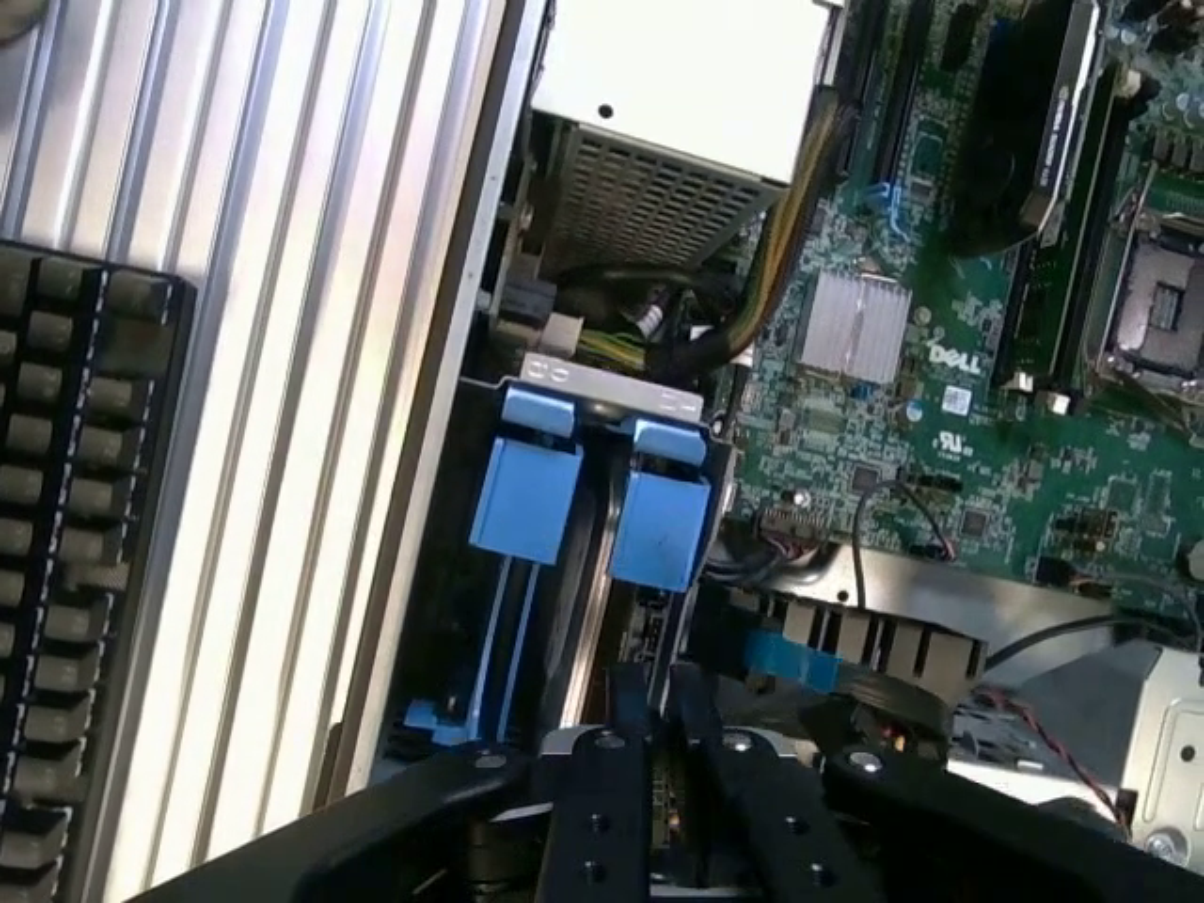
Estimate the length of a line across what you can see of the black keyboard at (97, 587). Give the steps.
Real span ≈ 22.5 cm
Opposite edges: (97, 262), (97, 817)
Apparent span = 817 - 262 = 555 px
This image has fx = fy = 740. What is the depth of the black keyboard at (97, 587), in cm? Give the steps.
Distance from the camera = focal length × real span / apparent span = 740 × 22.5 / 555 = 30.0 cm
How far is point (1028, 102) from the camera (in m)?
0.280
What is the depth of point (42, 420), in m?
0.271
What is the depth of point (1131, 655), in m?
0.276
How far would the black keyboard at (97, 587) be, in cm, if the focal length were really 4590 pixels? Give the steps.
Distance from the camera = focal length × real span / apparent span = 4590 × 22.5 / 555 = 186.1 cm
